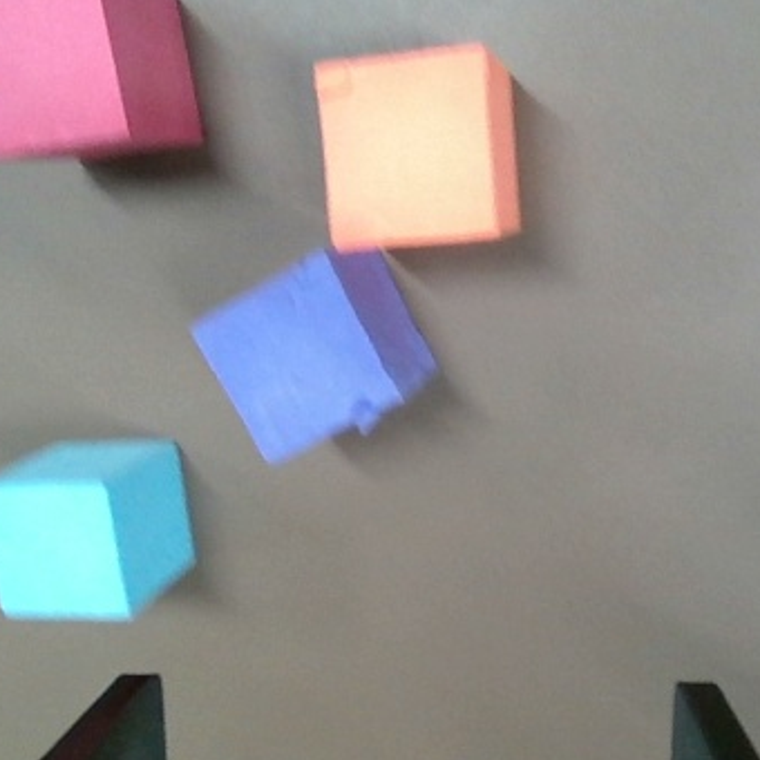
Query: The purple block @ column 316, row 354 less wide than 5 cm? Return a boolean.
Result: False
